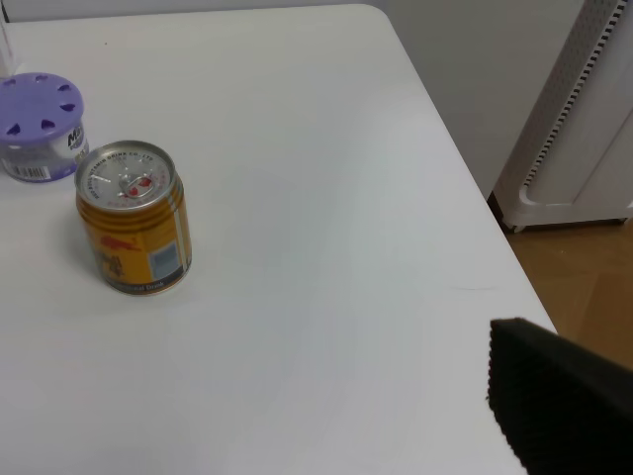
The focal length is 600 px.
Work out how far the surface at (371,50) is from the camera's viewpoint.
about 0.624 metres
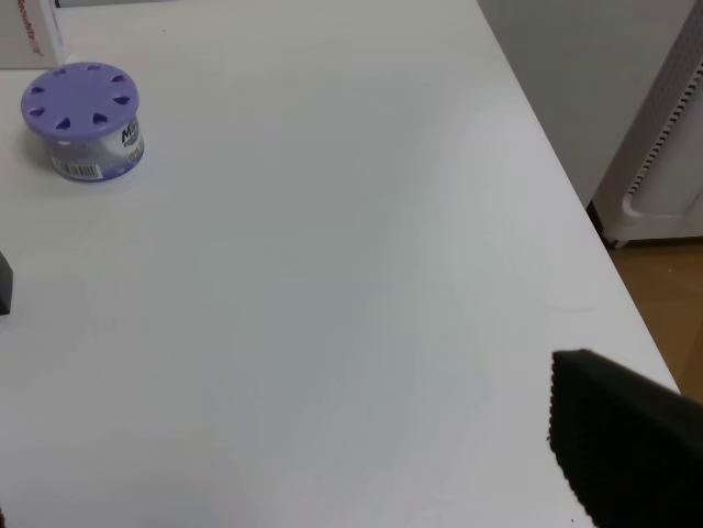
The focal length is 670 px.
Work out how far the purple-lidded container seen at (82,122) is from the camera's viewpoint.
about 0.439 metres
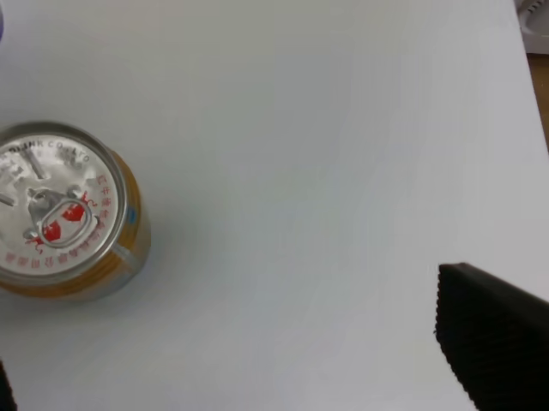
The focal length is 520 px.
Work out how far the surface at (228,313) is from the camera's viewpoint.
about 0.264 metres
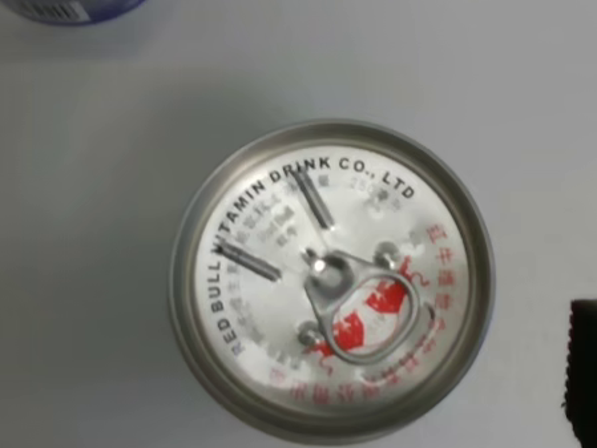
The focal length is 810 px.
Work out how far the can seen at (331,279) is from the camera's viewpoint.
about 0.146 metres
